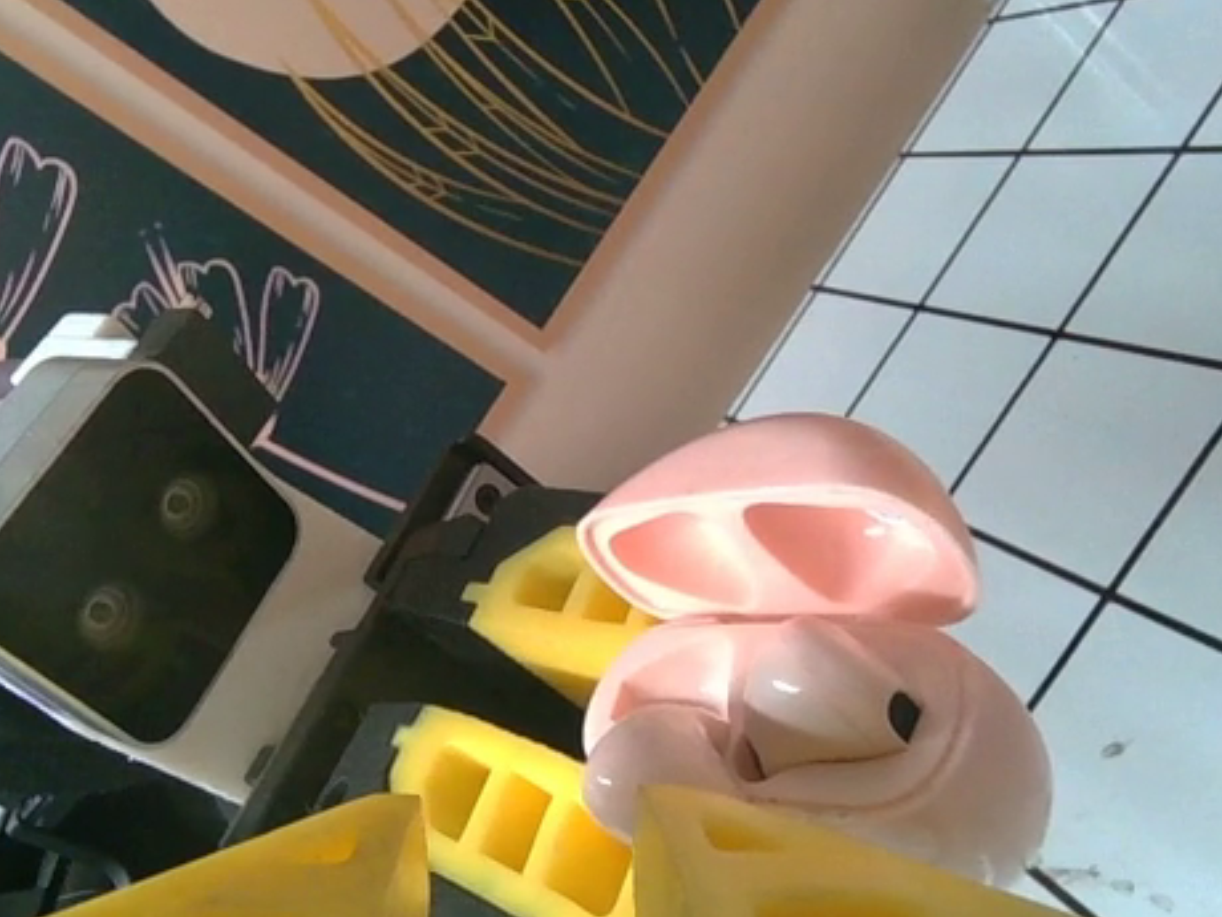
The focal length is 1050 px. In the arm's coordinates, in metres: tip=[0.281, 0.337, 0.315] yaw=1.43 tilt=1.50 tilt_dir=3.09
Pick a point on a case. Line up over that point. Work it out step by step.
Case: pixel (864, 737)
Spot straight below the gripper: below the picture
Gap right in the picture ≈ 0.022 m
Gap up in the picture ≈ 0.010 m
Picture right, in the arm's axes = (cos(yaw), sin(yaw)) = (cos(1.43), sin(1.43)) = (0.140, 0.990)
Picture up, in the arm's axes = (-sin(yaw), cos(yaw)) = (-0.990, 0.140)
Move = gap right × picture right + gap up × picture up = 0.022 × (0.140, 0.990) + 0.010 × (-0.990, 0.140) = (-0.007, 0.023) m
Goal = tip + move = (0.281, 0.337) + (-0.007, 0.023) = (0.274, 0.360) m
Length of the move = √((-0.007)² + 0.023²) = 0.024 m
Lined up before moving (within 0.02 m)? 0.024 ≥ 0.02, so no
